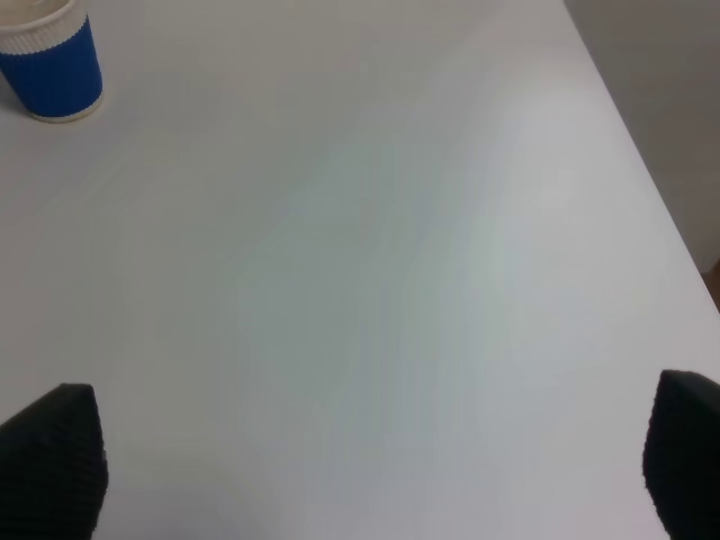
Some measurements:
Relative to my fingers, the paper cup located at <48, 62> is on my left.
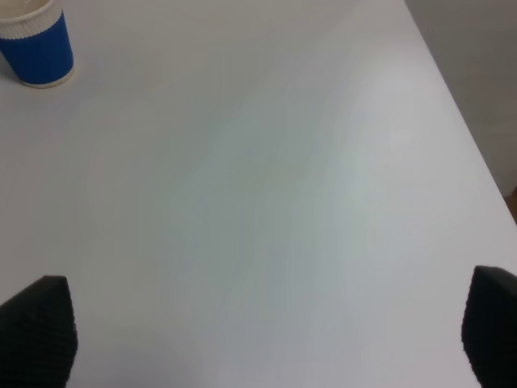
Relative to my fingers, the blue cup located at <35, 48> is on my left.
